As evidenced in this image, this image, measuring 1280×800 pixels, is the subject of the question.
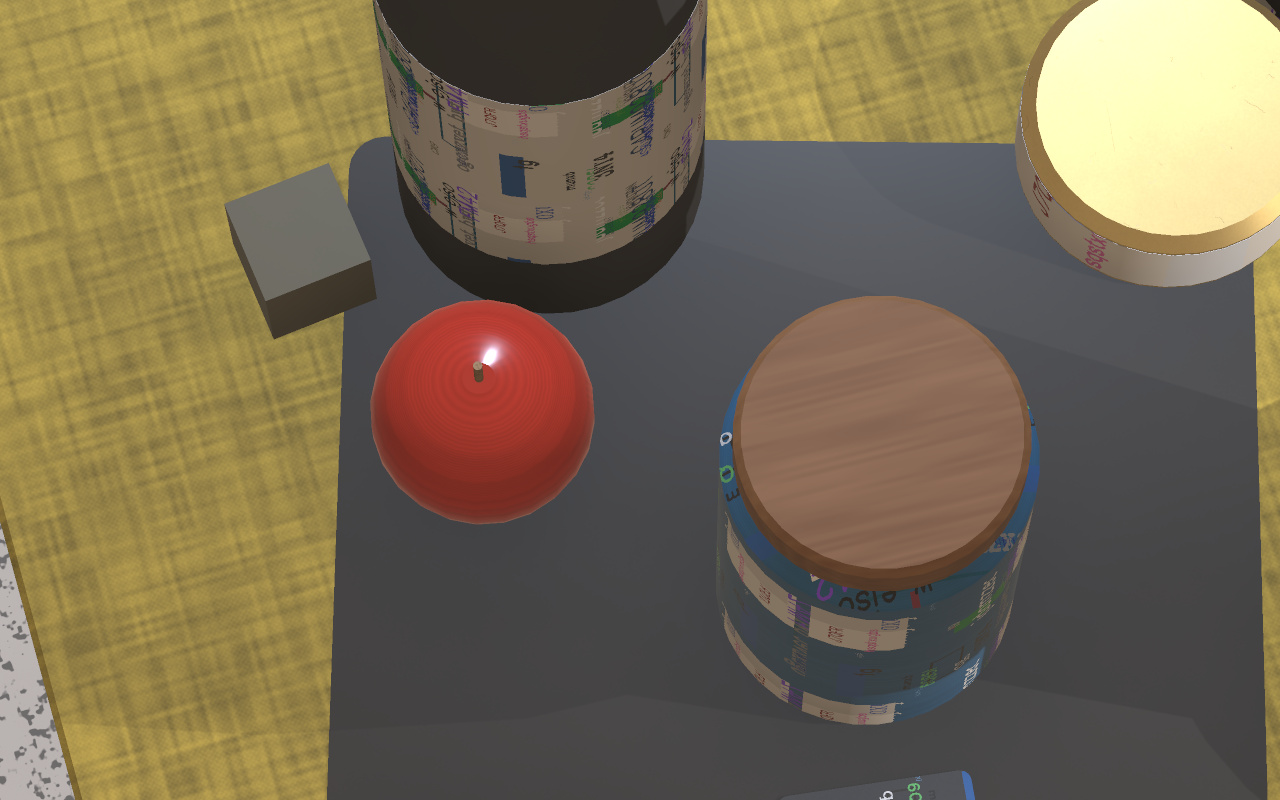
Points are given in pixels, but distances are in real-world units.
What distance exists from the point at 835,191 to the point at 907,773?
0.17 meters

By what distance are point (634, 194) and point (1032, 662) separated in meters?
0.17

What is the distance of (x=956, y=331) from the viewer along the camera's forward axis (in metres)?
1.31

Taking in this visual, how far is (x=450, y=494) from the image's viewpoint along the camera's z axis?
139.4cm

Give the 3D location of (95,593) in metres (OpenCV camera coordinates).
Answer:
(-0.152, 0.054, 1.428)

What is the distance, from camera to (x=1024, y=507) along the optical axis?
1312 millimetres

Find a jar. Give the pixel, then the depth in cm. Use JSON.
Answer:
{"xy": [873, 509], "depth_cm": 129.3}

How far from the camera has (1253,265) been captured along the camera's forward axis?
4.782 ft

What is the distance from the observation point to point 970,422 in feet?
4.27

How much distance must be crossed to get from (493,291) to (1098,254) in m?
0.17

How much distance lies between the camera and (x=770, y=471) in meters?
1.30

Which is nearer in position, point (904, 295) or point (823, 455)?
point (823, 455)

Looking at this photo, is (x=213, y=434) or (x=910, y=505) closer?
(x=910, y=505)

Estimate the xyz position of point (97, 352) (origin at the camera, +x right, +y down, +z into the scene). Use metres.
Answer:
(-0.154, -0.013, 1.451)

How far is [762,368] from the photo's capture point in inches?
51.41

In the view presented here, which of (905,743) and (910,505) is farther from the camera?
(905,743)

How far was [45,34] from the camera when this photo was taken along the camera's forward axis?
148.3cm
